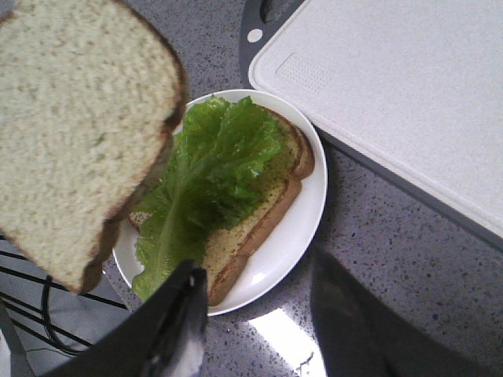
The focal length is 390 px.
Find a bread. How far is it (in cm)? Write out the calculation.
Location: (229, 247)
Edge pixels: (212, 305), (297, 127)
Size in the image = sqrt((297 - 212)**2 + (305 - 127)**2) = 197 px
True size ~ 13.9 cm
Distance = focal length * true size / size in the image = 390 * 13.9 / 197 = 27.5 cm
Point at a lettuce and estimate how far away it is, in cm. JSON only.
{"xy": [207, 192], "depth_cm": 27.6}
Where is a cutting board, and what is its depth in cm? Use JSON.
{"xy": [395, 78], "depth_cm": 29.2}
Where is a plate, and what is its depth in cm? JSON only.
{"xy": [284, 247], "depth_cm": 26.5}
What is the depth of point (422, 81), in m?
0.283
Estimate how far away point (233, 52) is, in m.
0.378
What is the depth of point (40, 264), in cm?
13.6
